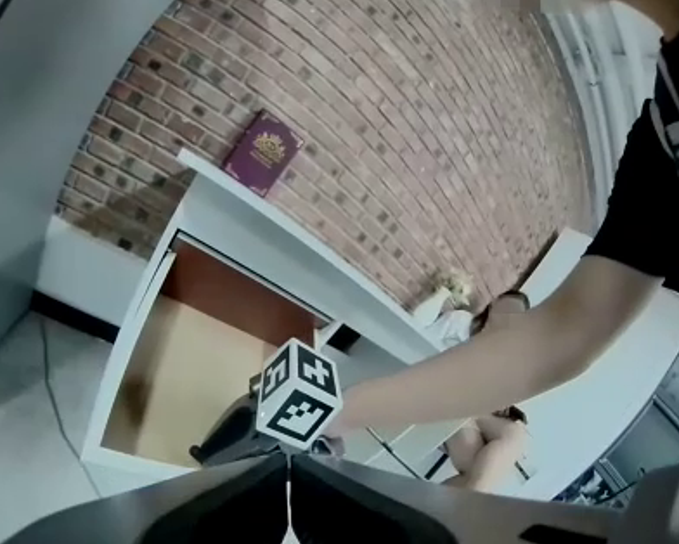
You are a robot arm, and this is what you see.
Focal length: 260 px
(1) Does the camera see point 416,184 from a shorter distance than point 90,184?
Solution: no
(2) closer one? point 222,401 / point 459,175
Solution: point 222,401
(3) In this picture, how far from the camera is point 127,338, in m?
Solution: 0.212 meters
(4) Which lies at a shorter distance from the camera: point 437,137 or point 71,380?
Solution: point 71,380
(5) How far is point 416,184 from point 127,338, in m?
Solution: 1.137 meters
